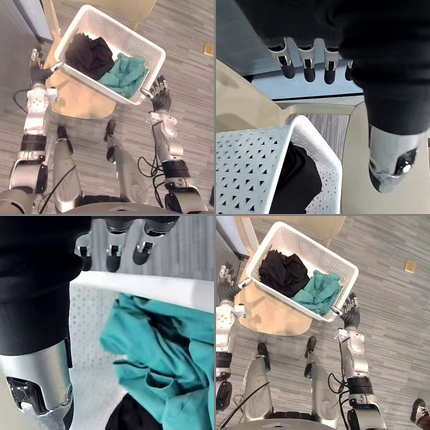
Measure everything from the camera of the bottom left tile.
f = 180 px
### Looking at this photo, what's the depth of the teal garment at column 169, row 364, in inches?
~8.1 inches

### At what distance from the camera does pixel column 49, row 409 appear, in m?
~0.082 meters

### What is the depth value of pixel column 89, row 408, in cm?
~35.9 centimeters

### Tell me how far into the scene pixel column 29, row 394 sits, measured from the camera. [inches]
~2.9 inches

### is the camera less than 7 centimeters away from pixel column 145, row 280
nope

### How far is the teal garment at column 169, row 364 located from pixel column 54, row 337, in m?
~0.169 meters

